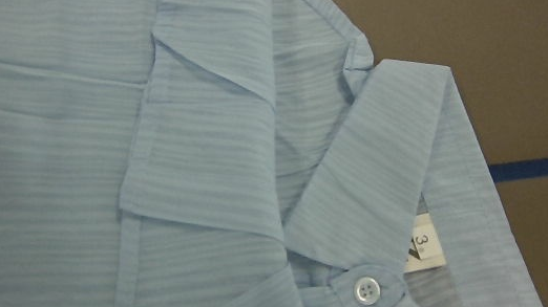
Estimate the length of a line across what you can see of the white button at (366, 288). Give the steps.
Real size ≈ 1.2 cm
Opposite edges: (366, 277), (366, 305)
Size in pixels = 305 - 277 = 28 px
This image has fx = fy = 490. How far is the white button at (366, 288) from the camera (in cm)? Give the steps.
Depth = focal length * real size / size in pixels = 490 * 1.2 / 28 = 21.0 cm
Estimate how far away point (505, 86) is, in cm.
28.1
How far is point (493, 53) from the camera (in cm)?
28.9
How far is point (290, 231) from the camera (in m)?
0.229
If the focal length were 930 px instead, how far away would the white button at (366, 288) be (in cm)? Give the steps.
Depth = focal length * real size / size in pixels = 930 * 1.2 / 28 = 39.9 cm
